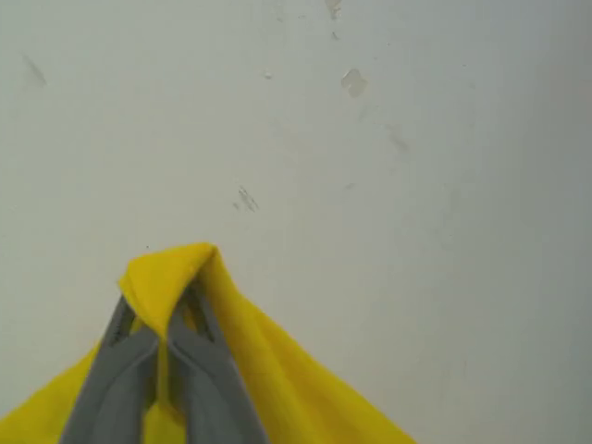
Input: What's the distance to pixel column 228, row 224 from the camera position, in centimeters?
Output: The depth is 24.3 centimeters.
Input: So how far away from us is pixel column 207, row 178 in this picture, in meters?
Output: Maybe 0.239 meters.
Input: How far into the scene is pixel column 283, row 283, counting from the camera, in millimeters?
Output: 258 millimeters.
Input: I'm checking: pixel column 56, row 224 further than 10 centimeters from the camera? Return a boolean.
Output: True
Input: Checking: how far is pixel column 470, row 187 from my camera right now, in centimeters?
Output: Around 32.9 centimeters.
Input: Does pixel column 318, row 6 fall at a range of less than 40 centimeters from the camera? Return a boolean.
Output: True
